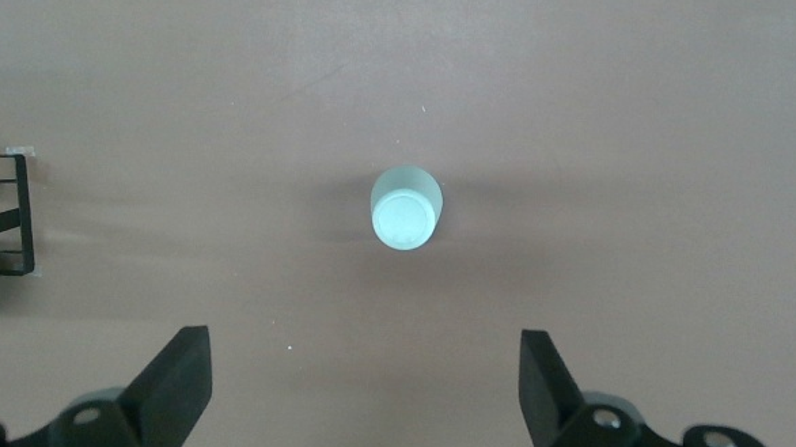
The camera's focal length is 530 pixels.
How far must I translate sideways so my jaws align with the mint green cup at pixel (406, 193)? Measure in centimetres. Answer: 1.5 centimetres right.
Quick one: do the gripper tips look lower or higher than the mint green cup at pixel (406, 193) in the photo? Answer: Lower.
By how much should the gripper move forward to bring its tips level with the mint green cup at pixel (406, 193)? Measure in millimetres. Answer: Roughly 300 millimetres.
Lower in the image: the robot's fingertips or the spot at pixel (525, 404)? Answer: The spot at pixel (525, 404).
